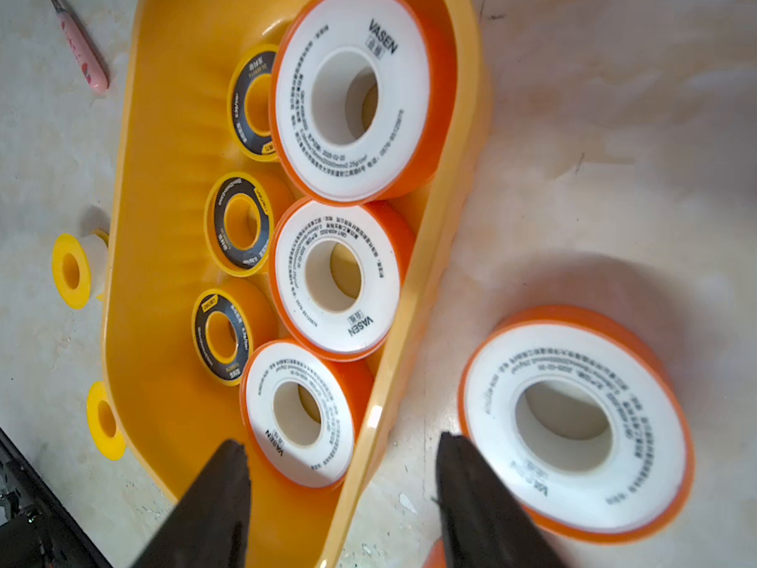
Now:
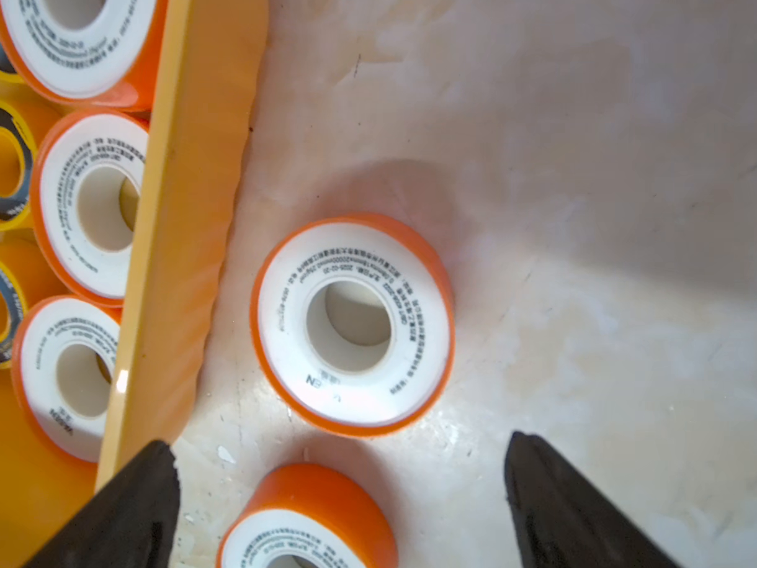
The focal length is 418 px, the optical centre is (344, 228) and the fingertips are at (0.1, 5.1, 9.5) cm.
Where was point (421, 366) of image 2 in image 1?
[646, 485]
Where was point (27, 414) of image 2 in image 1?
[248, 429]
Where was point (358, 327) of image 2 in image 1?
[557, 414]
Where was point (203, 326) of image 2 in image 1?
[404, 388]
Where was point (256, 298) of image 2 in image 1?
[464, 380]
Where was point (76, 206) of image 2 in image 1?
[303, 269]
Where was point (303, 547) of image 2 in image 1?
out of view
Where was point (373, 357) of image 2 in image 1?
[587, 461]
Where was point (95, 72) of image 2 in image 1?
[353, 181]
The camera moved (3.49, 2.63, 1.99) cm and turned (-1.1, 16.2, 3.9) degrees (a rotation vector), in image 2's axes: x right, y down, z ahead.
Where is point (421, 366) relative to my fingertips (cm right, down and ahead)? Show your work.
Same point in image 1: (646, 485)
Lens distortion: small
With the camera's turn undone = (646, 485) rotated by (1.1, -16.2, -3.9) degrees = (504, 424)
Parallax in x = 504 - 421 = 83 px
Pixels from centre = 504 - 344 = 160 px
Depth = (focal length * move right - pixels from centre * move ahead) / parallax = (418 * 3.49 - 160 * 1.99) / 83 = (1458.82 - 318.4) / 83 = 1140.42 / 83 = 13.7 cm
Right of the camera: about 2.5 cm
Down from the camera: about 4.2 cm
From the fingertips = (right, down, depth) - fingertips = (2.5, 4.2, 13.7) - (0.1, 5.1, 9.5) = (2.4, -0.9, 4.2) cm
Would closing now pinch that exact spot? no
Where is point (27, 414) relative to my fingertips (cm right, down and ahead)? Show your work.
Same point in image 1: (248, 429)
Lens distortion: small
With the camera's turn undone = (248, 429) rotated by (1.1, -16.2, -3.9) degrees = (129, 451)
Parallax in x = 129 - 27 = 102 px
Pixels from centre = 129 - 344 = -215 px
Depth = (focal length * move right - pixels from centre * move ahead) / parallax = (418 * 3.49 - (-215) * 1.99) / 102 = (1458.82 - (-427.85)) / 102 = 1886.67 / 102 = 18.5 cm
Right of the camera: about -14.0 cm
Down from the camera: about 7.7 cm
From the fingertips = (right, down, depth) - fingertips = (-14.0, 7.7, 18.5) - (0.1, 5.1, 9.5) = (-14.1, 2.6, 9.0) cm
Would closing now pinch that exact spot? no
